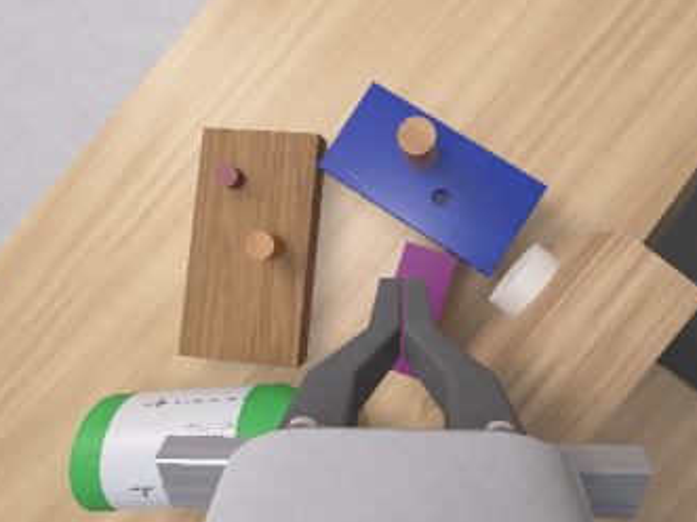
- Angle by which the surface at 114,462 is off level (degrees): 8 deg
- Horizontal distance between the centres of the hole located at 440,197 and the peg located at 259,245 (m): 0.091 meters
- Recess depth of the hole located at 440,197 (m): 0.010 meters
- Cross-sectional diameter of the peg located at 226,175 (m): 0.011 meters
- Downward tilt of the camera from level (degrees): 79 deg
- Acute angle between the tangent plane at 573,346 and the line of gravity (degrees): 90 deg
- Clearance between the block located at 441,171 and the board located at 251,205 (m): 0.005 meters
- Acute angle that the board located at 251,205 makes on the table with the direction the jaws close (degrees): 86 deg
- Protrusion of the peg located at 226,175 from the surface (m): 0.011 meters
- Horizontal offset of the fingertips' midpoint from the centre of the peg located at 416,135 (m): 0.062 meters
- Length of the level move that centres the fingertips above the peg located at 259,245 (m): 0.078 meters
